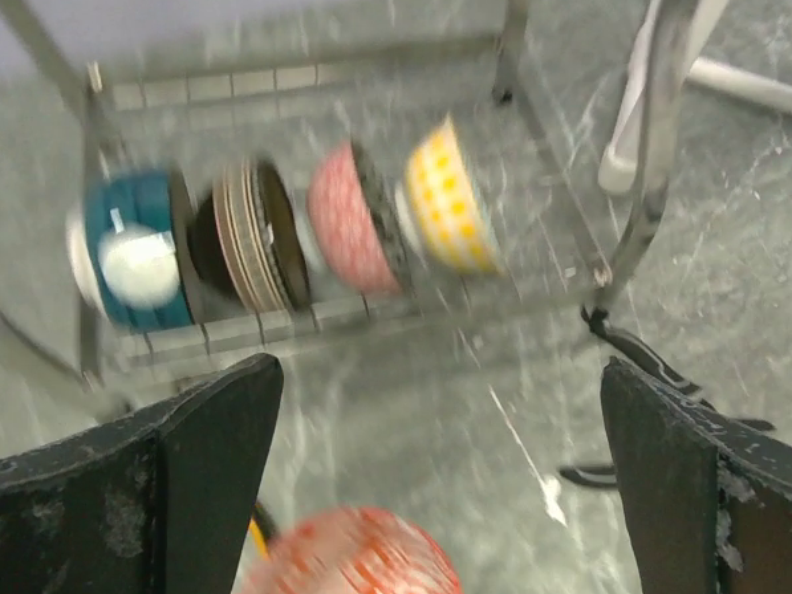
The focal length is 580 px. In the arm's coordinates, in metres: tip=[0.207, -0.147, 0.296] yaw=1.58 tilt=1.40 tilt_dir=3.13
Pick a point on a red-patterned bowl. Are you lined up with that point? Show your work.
Red-patterned bowl: pixel (357, 564)
Where the gripper would land if it went straight down: (402, 522)
Offset right in the picture: about -0.026 m
Offset up in the picture: about -0.032 m
Picture right, in the arm's axes = (cos(yaw), sin(yaw)) = (cos(1.58), sin(1.58)) = (-0.009, 1.000)
Picture up, in the arm's axes = (-sin(yaw), cos(yaw)) = (-1.000, -0.009)
Move = offset right * picture right + offset up * picture up = -0.026 * (-0.009, 1.000) + (-0.032) * (-1.000, -0.009) = (0.032, -0.026) m
Goal = tip + move = (0.207, -0.147) + (0.032, -0.026) = (0.239, -0.173) m
Length of the move = sqrt(0.032^2 + (-0.026)^2) = 0.041 m
Lined up (within 0.02 m)? 0.041 >= 0.02, so no
